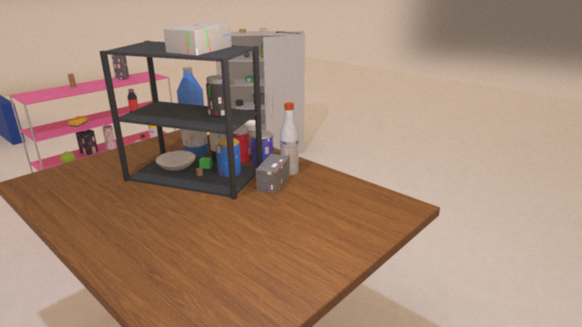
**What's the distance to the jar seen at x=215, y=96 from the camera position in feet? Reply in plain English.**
Measured from the camera, the jar seen at x=215, y=96 is 4.0 feet away.

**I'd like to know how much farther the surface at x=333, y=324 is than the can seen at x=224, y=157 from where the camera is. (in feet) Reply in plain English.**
The distance from the camera to the surface at x=333, y=324 minus the distance to the can seen at x=224, y=157 comes out to 1.2 feet.

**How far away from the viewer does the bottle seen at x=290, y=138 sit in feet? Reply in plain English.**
The camera sees the bottle seen at x=290, y=138 at a depth of 4.3 feet.

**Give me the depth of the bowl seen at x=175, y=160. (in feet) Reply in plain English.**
The bowl seen at x=175, y=160 has a depth from the camera of 4.7 feet.

